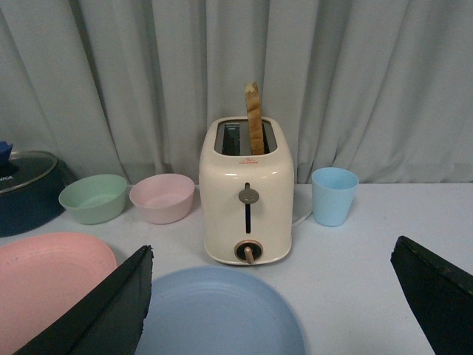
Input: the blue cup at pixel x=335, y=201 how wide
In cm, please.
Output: 6.5 cm.
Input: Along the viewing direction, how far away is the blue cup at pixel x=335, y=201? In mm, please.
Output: 470 mm.
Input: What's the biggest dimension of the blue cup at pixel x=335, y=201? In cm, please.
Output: 10.0 cm.
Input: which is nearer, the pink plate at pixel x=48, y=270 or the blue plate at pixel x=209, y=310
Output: The blue plate.
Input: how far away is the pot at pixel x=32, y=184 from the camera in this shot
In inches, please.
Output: 19.2 in.
